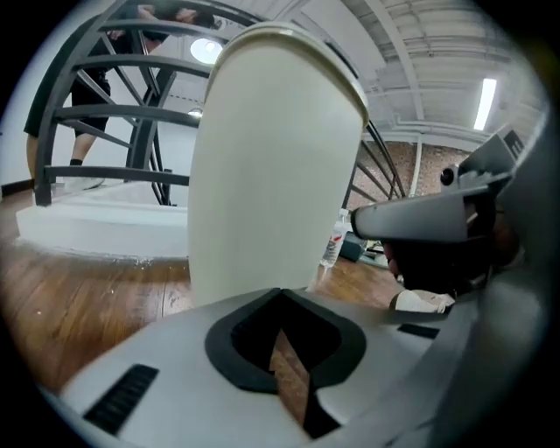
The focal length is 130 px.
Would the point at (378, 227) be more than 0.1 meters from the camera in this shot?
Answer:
no
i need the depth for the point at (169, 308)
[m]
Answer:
0.195
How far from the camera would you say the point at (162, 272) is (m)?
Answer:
0.277
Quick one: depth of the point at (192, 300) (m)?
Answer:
0.237
